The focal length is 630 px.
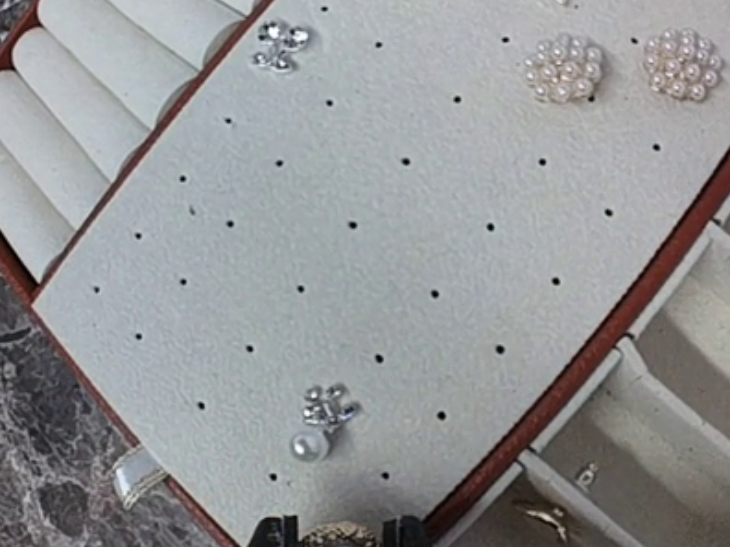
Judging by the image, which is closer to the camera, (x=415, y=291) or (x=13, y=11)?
(x=415, y=291)

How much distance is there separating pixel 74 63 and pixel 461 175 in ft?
0.308

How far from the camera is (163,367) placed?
115 mm

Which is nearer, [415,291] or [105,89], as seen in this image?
[415,291]

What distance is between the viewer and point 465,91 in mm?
107

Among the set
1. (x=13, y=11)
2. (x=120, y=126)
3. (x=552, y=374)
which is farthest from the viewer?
(x=13, y=11)

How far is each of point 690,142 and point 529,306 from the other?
0.040 meters

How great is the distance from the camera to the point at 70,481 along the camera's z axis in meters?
0.146

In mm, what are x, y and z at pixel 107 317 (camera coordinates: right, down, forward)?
(-51, 9, 119)

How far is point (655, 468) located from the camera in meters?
0.108

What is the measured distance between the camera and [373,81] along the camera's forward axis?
11.1 cm

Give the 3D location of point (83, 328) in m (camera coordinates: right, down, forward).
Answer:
(-0.057, 0.012, 0.119)

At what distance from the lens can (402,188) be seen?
4.26 inches

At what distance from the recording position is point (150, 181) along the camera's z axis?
12.0 centimetres

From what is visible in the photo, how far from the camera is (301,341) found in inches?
4.32

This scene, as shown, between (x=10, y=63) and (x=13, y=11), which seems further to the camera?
(x=13, y=11)

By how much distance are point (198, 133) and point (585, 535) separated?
0.106m

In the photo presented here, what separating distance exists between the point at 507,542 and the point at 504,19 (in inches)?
3.74

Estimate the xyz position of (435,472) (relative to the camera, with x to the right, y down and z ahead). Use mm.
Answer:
(12, 33, 102)

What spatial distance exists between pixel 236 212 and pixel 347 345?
0.106 feet

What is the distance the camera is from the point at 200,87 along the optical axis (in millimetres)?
120

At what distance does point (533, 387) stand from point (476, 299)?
0.057 ft

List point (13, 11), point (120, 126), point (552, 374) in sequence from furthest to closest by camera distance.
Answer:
point (13, 11) > point (120, 126) > point (552, 374)
